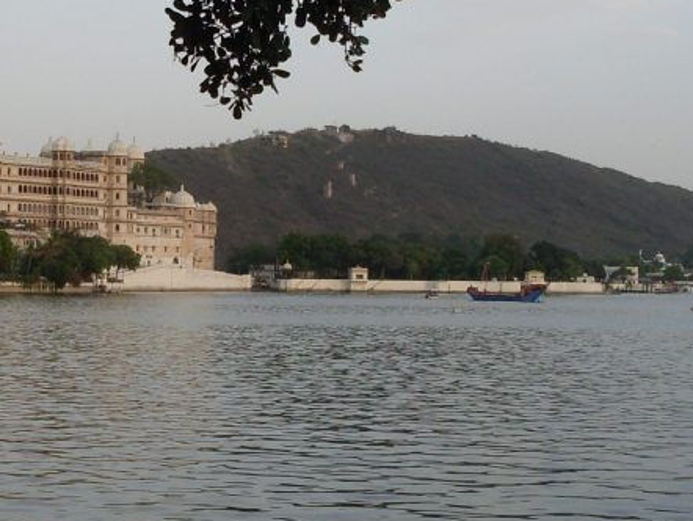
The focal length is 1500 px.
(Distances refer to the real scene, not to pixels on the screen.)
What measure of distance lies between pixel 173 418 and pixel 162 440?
3.13m

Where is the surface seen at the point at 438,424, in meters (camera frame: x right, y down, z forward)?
(1.30, 2.34, 21.62)

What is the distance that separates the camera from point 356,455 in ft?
57.7

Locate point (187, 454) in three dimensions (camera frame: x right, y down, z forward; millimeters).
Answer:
(-1844, 2244, 17324)

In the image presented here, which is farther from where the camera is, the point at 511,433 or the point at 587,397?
the point at 587,397

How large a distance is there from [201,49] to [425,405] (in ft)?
65.1

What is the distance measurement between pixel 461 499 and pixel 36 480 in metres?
4.09

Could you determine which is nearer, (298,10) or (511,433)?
(298,10)

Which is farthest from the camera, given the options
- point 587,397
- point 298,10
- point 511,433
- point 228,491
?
point 587,397

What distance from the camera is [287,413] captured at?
75.5 ft

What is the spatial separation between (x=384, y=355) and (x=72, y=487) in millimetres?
26926

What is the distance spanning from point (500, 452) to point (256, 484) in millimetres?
4205

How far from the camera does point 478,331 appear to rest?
60.6 meters

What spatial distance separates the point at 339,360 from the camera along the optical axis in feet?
125

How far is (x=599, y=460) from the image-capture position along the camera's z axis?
1774 cm

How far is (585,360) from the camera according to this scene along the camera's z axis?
4069cm

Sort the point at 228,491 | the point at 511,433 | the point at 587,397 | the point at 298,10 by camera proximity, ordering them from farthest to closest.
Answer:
the point at 587,397 → the point at 511,433 → the point at 228,491 → the point at 298,10

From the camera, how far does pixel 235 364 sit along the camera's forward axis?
1403 inches

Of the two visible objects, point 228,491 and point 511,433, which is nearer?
point 228,491

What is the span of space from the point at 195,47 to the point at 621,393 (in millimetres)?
24373

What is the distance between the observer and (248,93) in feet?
17.8

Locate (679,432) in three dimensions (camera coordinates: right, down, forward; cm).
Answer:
(462, 240, 2137)

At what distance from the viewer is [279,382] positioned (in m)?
30.1
